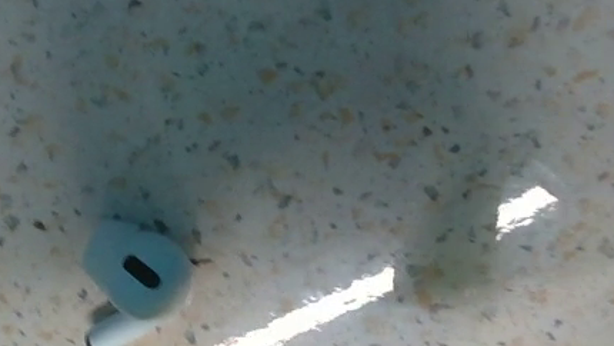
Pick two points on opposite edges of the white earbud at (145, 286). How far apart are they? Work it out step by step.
Physical size ~ 1.5 cm
Edges: (102, 288), (189, 286)
Apparent size = sqrt((189 - 102)**2 + (288 - 286)**2) = 87 px
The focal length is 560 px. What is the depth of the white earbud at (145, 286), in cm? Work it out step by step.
Distance = focal length * physical size / apparent size = 560 * 1.5 / 87 = 9.7 cm
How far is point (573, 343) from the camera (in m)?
0.108
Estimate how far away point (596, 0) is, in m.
0.086
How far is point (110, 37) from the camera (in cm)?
9.4
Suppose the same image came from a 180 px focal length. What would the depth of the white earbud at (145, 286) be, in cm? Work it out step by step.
Distance = focal length * physical size / apparent size = 180 * 1.5 / 87 = 3.1 cm
